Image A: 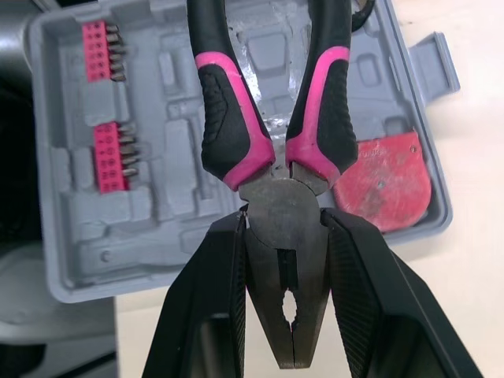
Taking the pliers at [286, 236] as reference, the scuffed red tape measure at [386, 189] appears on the right side in the photo.
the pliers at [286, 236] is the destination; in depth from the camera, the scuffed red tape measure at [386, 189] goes closer
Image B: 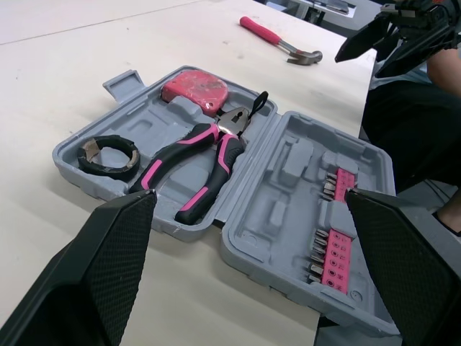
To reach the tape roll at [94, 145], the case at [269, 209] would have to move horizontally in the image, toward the left.
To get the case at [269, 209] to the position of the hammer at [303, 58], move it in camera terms 0.098m right, 0.228m up and 0.269m forward.
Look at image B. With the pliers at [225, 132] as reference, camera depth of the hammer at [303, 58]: farther.
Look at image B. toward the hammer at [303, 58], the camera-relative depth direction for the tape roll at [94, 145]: farther
